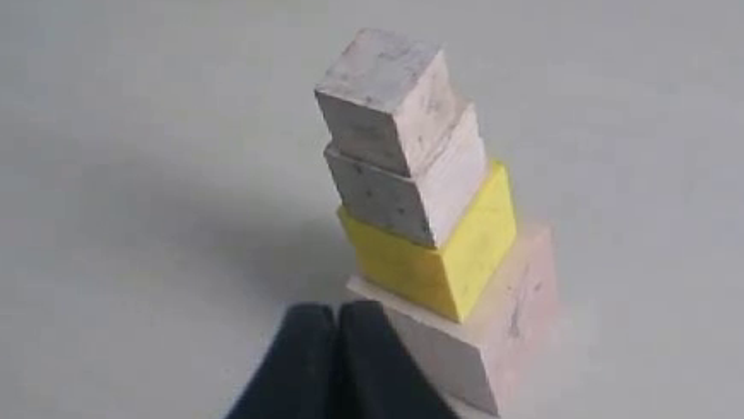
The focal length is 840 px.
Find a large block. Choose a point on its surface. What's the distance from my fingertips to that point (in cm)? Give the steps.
Where the fingertips would meet: pixel (336, 368), depth ≈ 12.0 cm
Large block: pixel (443, 279), depth ≈ 38.7 cm
Ahead = object depth − fingertip depth = 38.7 − 12.0 = 26.7 cm
Right of the fingertips ≈ 5.3 cm
Down from the fingertips ≈ 3.4 cm
Distance = √(ahead² + right² + down²) = √(26.7² + 5.3² + 3.4²) = 27.4 cm
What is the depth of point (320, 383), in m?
0.093
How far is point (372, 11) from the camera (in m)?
0.720
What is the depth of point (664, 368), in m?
0.450
